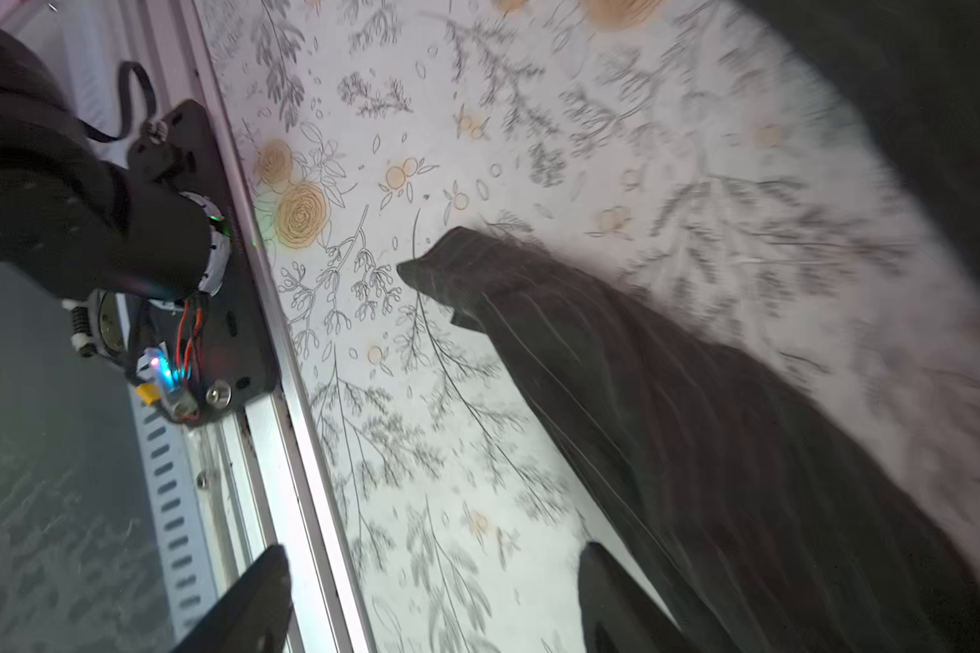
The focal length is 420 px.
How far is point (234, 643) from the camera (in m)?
0.07
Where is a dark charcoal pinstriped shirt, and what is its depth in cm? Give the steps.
Location: (821, 592)
Opposite edges: (631, 550), (797, 391)
Span in pixels = sqrt((797 - 631)^2 + (550 - 391)^2) = 230 px
Physical span ≈ 8.6 cm
Distance from the camera = focal length * physical span / span in pixels = 420 * 8.6 / 230 = 15.7 cm
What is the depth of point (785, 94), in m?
0.17
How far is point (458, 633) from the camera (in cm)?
19.8
